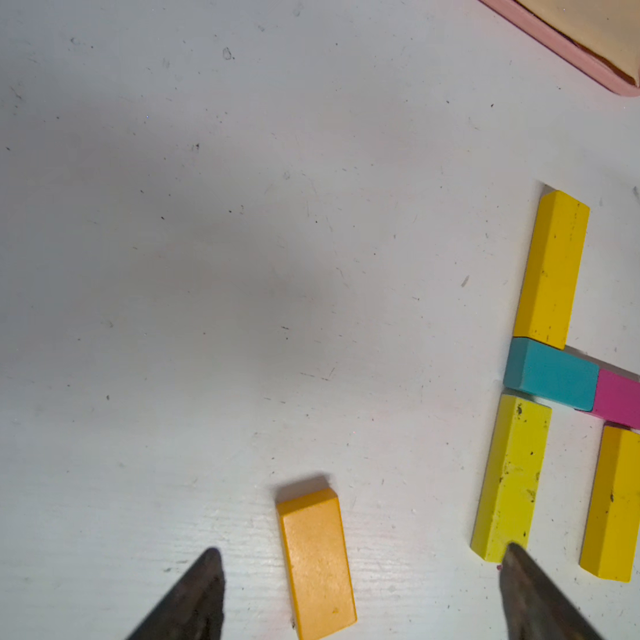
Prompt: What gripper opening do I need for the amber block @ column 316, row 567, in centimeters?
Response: 2.9 cm

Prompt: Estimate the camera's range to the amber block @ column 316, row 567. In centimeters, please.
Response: 18.3 cm

